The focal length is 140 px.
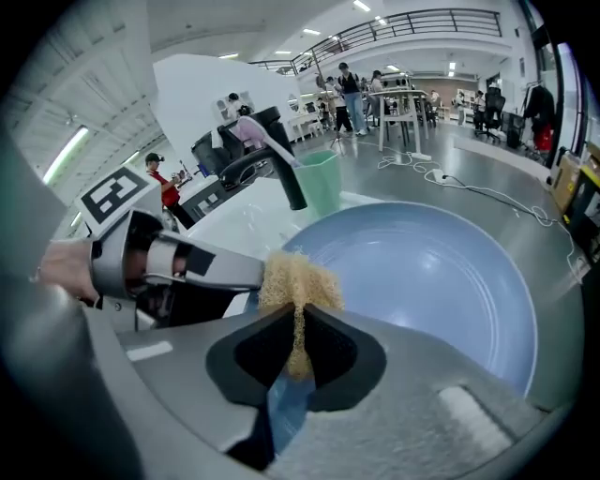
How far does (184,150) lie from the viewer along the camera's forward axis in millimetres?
2124

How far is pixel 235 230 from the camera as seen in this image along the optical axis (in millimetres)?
315

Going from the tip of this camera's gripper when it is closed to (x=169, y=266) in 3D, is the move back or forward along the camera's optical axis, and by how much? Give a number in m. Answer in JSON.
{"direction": "back", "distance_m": 0.026}

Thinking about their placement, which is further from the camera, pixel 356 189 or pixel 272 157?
pixel 356 189

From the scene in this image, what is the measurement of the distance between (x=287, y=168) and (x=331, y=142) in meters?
3.081

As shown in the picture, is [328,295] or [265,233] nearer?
[328,295]

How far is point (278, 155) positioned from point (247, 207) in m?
0.201

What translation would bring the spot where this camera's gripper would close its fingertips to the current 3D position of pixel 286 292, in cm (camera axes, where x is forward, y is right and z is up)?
(0.4, -0.2, 0.6)

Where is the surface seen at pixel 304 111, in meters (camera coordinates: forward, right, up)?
(3.596, 0.194, 3.852)

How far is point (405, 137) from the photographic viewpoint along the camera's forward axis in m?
1.512

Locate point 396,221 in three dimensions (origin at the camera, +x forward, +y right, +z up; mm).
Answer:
(143, 112, 15)

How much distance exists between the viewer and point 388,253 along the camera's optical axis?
138 millimetres

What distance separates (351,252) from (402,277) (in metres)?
0.061

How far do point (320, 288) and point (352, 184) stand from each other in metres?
1.362

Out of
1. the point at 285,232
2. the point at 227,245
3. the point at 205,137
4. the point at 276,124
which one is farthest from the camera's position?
the point at 205,137

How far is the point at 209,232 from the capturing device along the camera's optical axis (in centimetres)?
35.7

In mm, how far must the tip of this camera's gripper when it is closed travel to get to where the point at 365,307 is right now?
72

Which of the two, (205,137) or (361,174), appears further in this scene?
(205,137)

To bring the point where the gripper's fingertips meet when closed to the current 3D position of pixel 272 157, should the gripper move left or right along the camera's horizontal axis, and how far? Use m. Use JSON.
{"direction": "left", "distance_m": 0.033}

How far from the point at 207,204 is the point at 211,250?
1.715 metres

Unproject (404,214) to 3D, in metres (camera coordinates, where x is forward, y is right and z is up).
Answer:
(0.138, 0.120, 0.023)

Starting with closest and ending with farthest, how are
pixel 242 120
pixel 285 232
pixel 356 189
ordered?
pixel 242 120, pixel 285 232, pixel 356 189

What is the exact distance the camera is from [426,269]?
10.7 cm

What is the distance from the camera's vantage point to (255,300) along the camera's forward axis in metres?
0.127

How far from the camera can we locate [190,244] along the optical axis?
92 millimetres

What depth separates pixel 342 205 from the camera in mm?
213

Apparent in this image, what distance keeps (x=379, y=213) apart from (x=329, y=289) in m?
0.108
